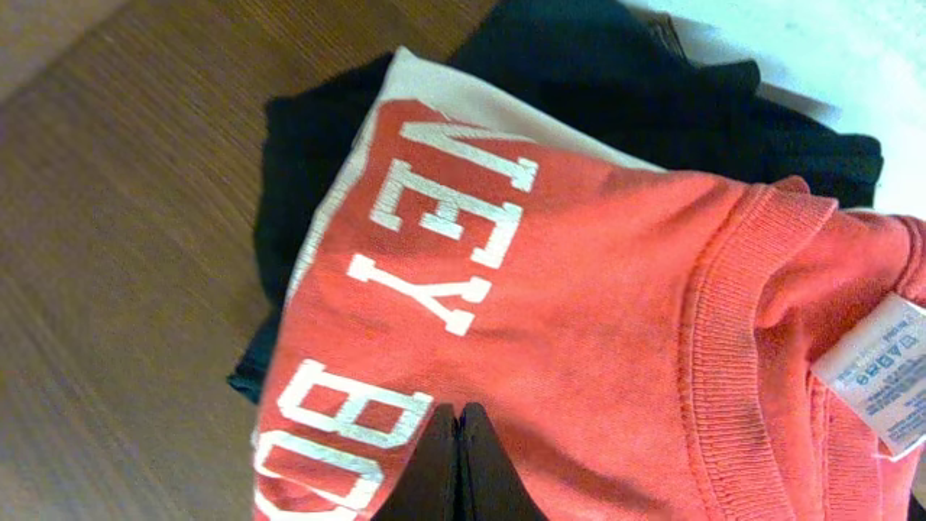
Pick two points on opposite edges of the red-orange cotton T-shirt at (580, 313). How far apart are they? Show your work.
True size ≈ 23.8 cm
Edges: (288, 308), (860, 319)
Size in pixels = √((860 - 288)² + (319 - 308)²) = 572 px
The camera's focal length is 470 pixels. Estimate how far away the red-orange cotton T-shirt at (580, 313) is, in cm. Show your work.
Distance = focal length × true size / size in pixels = 470 × 23.8 / 572 = 19.6 cm
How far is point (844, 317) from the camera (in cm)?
20.3
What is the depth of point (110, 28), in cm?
29.6
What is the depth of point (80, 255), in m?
0.273
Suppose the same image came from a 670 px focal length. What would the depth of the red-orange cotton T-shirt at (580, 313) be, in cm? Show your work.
Distance = focal length × true size / size in pixels = 670 × 23.8 / 572 = 27.9 cm
